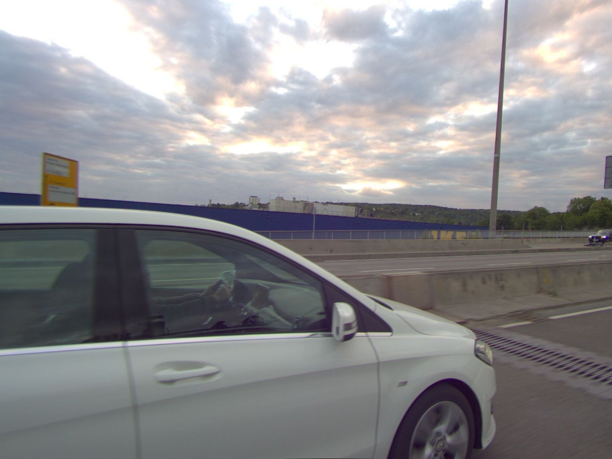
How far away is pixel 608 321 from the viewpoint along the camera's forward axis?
6244 millimetres

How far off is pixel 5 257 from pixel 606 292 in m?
11.5

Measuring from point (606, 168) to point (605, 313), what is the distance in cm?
3635

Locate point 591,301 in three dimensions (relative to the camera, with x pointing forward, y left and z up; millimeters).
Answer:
(8029, -6438, -1562)

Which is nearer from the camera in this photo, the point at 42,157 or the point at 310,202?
the point at 42,157

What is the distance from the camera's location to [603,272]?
9916mm

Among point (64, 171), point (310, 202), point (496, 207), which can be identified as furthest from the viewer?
point (310, 202)

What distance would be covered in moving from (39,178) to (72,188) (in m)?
2.06

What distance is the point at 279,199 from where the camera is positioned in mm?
73392

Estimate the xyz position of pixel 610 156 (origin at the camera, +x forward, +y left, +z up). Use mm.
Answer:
(34006, -29088, 6744)

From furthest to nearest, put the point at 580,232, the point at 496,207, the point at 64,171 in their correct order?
the point at 580,232, the point at 496,207, the point at 64,171

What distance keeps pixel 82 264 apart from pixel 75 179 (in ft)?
90.4

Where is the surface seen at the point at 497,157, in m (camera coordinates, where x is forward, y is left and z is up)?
(45.06, -23.77, 8.58)

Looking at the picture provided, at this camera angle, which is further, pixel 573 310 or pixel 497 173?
pixel 497 173

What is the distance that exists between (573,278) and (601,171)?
33235 millimetres

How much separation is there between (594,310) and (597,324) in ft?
4.63

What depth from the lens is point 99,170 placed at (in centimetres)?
2580

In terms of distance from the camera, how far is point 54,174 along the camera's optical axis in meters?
23.8

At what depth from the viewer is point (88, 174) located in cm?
2581

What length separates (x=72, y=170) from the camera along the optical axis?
25330 millimetres

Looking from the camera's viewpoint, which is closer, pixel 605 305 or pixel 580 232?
pixel 605 305

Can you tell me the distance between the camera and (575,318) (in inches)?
254

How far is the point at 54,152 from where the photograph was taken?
23.7 metres
